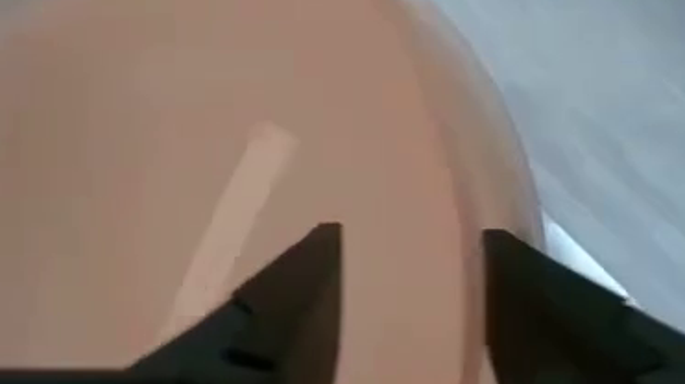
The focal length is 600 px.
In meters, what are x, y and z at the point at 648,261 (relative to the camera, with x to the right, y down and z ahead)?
(0.090, 0.020, 0.176)

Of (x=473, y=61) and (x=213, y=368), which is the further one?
(x=473, y=61)

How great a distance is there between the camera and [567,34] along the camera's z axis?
0.199 meters

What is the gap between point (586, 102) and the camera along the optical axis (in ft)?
0.630

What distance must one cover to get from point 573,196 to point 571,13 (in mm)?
65

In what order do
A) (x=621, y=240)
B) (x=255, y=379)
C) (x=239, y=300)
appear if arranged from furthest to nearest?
(x=621, y=240) > (x=239, y=300) > (x=255, y=379)

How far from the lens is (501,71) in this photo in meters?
0.203

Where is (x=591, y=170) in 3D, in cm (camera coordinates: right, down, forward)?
(7.9, -0.7, 18.7)

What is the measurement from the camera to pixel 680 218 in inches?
6.92

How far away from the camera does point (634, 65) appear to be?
19.0 cm

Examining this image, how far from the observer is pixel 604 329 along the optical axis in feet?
0.224

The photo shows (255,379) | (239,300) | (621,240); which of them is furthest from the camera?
(621,240)

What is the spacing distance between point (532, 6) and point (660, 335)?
0.163 meters

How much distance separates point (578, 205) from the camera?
18.6cm

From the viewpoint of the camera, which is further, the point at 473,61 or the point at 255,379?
the point at 473,61

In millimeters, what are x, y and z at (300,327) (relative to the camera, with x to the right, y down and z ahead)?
(-5, 15, 68)

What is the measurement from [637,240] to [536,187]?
3.3 centimetres

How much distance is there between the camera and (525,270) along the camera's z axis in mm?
86

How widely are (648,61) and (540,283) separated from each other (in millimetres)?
140

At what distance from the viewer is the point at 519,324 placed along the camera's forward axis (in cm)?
8.6

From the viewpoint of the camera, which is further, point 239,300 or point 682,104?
point 682,104

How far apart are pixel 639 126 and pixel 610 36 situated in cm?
3.3
